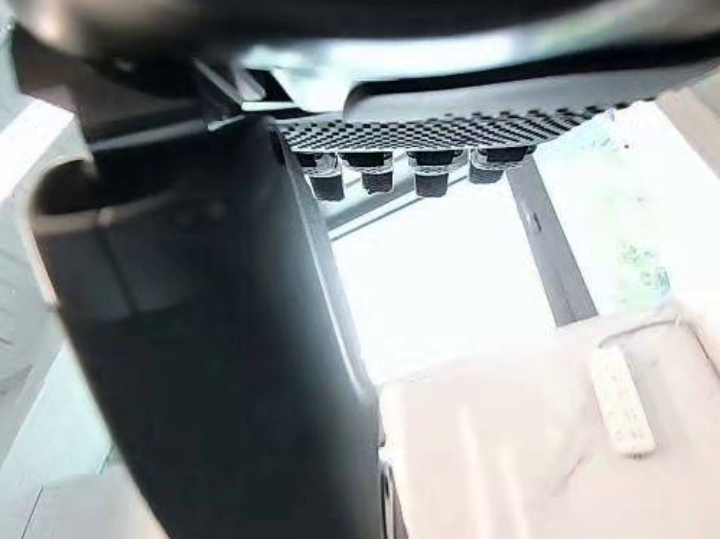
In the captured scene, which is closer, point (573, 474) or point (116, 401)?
point (116, 401)

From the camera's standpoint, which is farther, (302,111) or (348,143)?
(348,143)

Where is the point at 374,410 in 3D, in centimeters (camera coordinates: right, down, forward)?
(0.3, 2.5, 7.8)

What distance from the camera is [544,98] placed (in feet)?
0.197

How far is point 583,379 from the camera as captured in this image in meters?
0.919

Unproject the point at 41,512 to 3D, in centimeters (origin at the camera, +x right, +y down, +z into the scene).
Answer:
(-110.7, 84.8, 159.9)

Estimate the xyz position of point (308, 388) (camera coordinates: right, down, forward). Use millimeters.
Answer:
(-7, 16, 61)

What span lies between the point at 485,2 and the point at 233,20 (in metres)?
0.028

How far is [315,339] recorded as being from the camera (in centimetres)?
6.2

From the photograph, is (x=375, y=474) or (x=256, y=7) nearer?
(x=256, y=7)

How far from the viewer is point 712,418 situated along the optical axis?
742mm

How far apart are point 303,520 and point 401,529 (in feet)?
0.144

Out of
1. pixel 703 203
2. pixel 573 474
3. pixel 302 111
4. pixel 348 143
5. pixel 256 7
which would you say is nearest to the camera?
pixel 256 7

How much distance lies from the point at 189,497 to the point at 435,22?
0.216ft

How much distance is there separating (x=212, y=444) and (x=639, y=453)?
0.934 m

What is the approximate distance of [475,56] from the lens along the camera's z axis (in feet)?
0.174

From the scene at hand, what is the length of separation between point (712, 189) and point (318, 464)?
566 mm

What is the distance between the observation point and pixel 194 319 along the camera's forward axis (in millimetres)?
53

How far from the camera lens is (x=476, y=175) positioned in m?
0.134

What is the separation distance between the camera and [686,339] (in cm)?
84.9

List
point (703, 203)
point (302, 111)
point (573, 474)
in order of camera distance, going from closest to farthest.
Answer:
point (302, 111) → point (703, 203) → point (573, 474)

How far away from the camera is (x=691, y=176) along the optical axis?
504 mm

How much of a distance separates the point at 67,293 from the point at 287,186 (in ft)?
0.093
